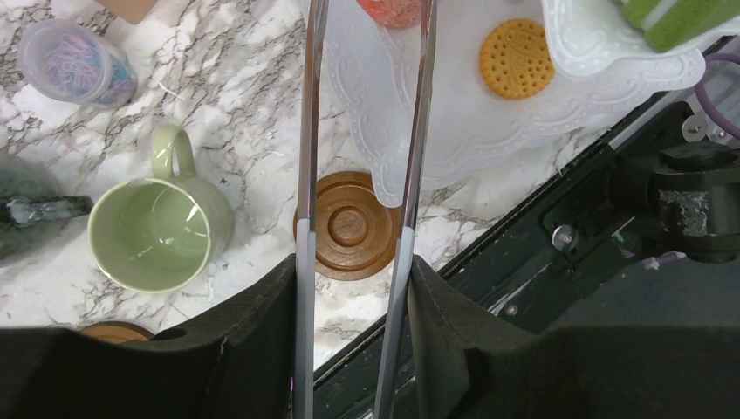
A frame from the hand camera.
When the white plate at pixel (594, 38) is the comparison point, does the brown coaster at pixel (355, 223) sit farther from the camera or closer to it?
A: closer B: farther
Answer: B
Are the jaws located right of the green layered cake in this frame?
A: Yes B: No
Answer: B
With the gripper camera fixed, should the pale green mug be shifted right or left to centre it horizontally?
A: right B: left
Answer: A
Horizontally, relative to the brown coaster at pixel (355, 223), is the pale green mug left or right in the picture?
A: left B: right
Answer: A
